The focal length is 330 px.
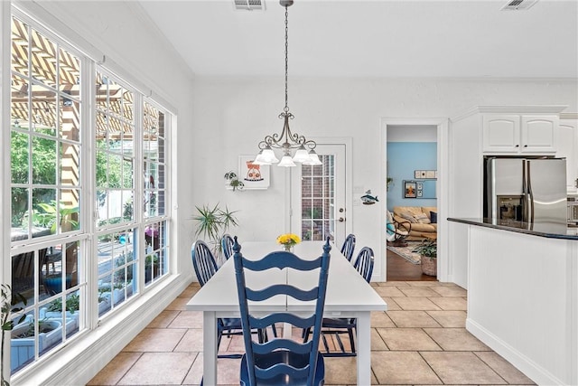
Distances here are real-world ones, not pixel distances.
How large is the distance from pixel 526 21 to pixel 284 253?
3.37 meters

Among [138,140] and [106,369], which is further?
[138,140]

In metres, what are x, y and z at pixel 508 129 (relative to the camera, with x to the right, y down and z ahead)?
(2.68, -0.77, 4.00)

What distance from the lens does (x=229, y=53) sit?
151 inches

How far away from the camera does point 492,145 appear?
4.01m

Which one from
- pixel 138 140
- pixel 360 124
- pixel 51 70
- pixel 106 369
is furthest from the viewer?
pixel 360 124

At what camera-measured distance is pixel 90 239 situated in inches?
91.9

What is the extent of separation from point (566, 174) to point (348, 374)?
4.04 meters

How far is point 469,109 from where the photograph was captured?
421cm

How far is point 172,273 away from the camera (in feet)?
13.5

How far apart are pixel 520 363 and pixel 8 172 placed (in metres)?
3.37

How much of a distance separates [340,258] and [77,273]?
193cm

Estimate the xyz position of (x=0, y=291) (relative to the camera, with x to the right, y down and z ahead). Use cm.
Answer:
(-130, 44, 148)

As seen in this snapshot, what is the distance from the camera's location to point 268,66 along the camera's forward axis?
4.23 metres

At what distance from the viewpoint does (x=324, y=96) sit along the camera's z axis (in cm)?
467

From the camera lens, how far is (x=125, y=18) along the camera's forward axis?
2691mm

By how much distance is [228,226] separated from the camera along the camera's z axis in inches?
183

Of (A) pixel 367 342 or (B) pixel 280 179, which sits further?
(B) pixel 280 179

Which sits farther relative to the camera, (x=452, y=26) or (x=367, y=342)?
(x=452, y=26)

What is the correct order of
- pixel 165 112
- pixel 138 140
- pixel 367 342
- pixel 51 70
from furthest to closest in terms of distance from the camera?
pixel 165 112
pixel 138 140
pixel 51 70
pixel 367 342

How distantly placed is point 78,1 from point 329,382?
2960 mm

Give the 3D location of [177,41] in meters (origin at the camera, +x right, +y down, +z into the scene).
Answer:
(-1.20, -1.63, 3.53)

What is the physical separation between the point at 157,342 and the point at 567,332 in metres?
2.93
